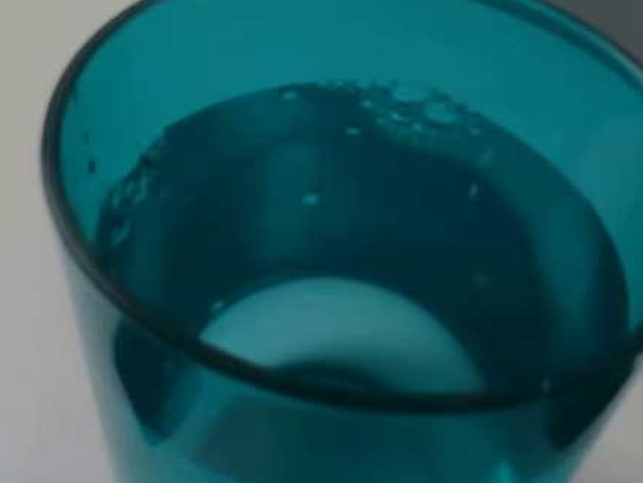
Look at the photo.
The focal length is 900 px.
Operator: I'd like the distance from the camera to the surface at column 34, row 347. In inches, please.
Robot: 8.1
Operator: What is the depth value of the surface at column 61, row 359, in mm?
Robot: 204
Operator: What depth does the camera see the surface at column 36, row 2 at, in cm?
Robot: 28.1
